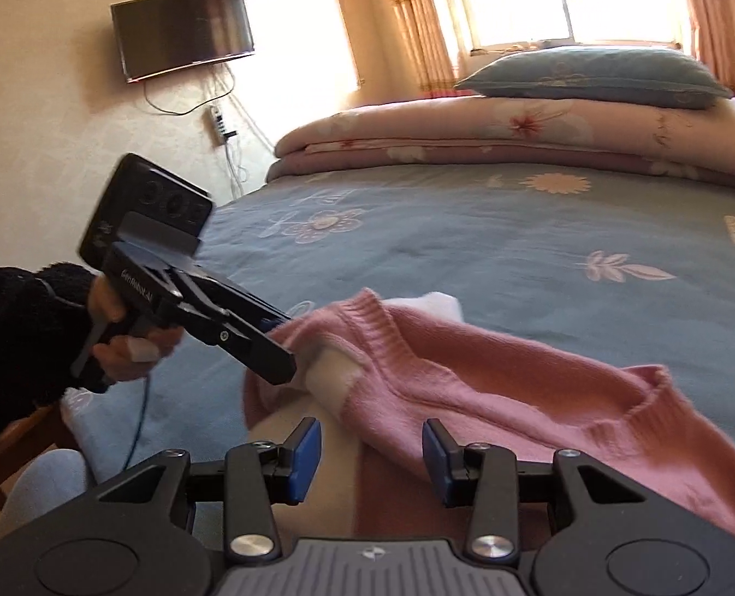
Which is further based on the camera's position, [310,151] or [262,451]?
[310,151]

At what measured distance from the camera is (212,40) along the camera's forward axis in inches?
62.02

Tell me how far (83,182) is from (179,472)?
183.0cm

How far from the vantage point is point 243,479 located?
75mm

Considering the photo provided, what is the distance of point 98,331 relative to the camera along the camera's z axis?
22.5cm

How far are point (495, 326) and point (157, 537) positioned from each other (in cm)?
34.3

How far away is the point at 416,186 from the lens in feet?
2.855

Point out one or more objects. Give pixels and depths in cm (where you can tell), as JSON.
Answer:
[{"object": "folded quilt", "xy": [551, 129], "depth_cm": 79.0}, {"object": "black sleeve", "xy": [5, 331]}, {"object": "wooden chair", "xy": [11, 451]}, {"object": "blue pillow", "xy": [595, 74], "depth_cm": 72.2}]

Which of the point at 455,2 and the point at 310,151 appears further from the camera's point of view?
the point at 455,2

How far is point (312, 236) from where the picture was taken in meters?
0.714

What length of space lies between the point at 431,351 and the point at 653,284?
12.59 inches

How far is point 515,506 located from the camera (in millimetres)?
64

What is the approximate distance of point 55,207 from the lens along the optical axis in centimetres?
129.8

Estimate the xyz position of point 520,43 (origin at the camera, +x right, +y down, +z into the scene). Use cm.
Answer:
(92.5, -160.4, 203.3)

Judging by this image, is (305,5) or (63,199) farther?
(305,5)

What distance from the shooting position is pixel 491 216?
61.6 cm

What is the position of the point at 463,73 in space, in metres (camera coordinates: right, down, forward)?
(0.611, -1.472, 2.301)

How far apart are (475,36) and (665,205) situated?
2331mm
